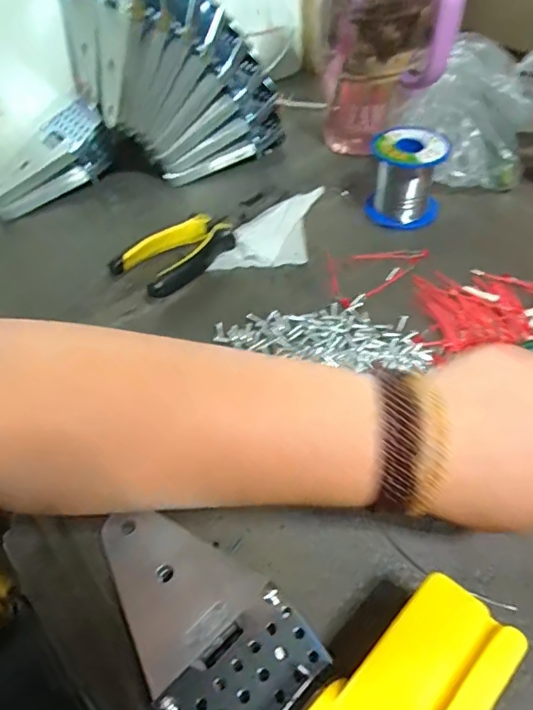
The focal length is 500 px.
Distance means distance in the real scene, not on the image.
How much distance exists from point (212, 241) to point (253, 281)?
53mm

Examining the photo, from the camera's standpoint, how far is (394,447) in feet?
0.666

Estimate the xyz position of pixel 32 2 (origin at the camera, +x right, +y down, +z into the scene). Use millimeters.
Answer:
(-299, -451, 633)

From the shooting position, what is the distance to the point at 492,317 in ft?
1.199

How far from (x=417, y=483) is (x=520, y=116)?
44.5 centimetres

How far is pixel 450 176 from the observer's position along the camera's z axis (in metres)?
0.466

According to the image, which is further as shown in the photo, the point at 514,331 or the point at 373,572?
the point at 514,331

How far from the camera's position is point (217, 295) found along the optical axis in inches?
15.70

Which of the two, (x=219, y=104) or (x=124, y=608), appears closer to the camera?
(x=124, y=608)

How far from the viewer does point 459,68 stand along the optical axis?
46.6cm

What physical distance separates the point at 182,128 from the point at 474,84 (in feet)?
0.930

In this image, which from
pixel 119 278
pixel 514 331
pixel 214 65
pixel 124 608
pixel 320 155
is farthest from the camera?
pixel 320 155

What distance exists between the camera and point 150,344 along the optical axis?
0.225 m

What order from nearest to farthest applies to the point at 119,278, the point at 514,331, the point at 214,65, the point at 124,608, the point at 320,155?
the point at 124,608 < the point at 514,331 < the point at 119,278 < the point at 214,65 < the point at 320,155

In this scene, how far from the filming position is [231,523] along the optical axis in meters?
0.276

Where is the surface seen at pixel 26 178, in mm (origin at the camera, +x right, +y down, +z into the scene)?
(-236, -173, 487)

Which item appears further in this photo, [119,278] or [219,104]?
[219,104]

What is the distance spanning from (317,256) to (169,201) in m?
0.189

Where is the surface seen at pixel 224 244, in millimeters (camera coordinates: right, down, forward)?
(-36, -96, 431)

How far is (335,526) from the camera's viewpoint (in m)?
0.276

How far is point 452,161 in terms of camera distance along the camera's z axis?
47.0cm

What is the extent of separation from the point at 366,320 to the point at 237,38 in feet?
1.026

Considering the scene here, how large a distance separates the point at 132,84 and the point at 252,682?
1.533ft
